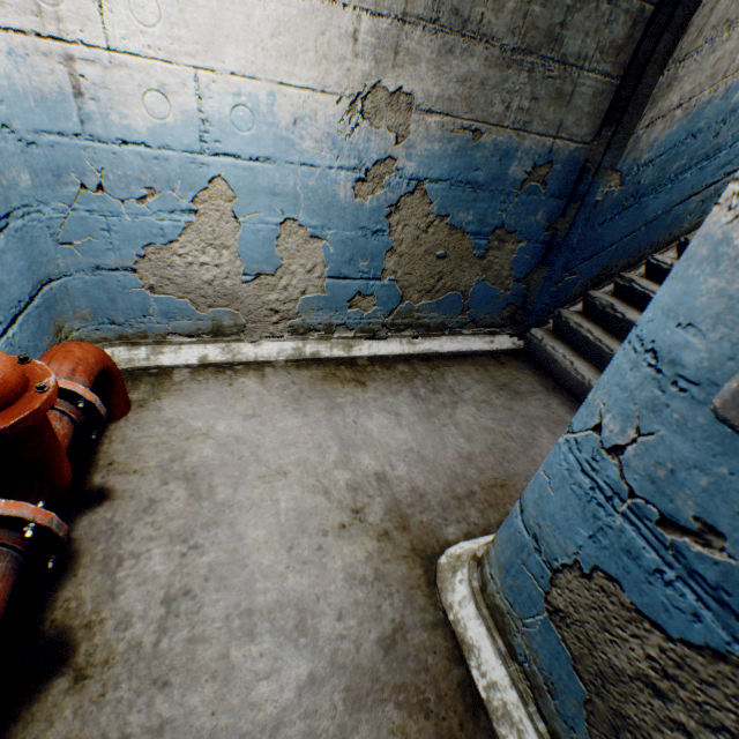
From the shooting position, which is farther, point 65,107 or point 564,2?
point 564,2

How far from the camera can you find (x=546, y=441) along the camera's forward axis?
243 cm

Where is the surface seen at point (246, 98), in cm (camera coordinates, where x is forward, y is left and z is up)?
(177, 59, 130)

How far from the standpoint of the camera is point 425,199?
7.66ft

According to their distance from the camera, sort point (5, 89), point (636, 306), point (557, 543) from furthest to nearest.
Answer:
point (636, 306), point (5, 89), point (557, 543)

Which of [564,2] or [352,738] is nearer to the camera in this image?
[352,738]

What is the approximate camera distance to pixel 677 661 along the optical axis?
30.1 inches

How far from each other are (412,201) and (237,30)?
1183 mm

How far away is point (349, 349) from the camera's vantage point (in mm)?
2795

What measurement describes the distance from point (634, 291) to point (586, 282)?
38 cm

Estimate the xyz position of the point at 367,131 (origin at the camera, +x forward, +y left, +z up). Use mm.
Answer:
(2008, 9, 1296)

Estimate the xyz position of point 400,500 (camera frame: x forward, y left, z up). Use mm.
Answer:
(1891, -157, -671)

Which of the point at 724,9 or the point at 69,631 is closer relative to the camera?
the point at 69,631

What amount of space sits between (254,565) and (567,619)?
3.76 feet

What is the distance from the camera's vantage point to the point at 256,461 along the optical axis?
1.94 meters

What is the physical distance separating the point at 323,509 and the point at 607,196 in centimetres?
295

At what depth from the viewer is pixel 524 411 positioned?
8.71 ft

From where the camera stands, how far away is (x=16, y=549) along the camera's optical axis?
98 cm

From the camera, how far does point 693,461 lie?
2.35 ft

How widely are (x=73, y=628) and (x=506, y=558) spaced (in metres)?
1.51

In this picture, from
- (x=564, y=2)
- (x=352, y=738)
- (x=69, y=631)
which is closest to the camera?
(x=352, y=738)

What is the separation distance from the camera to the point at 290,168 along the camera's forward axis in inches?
78.8

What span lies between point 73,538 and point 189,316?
1319mm
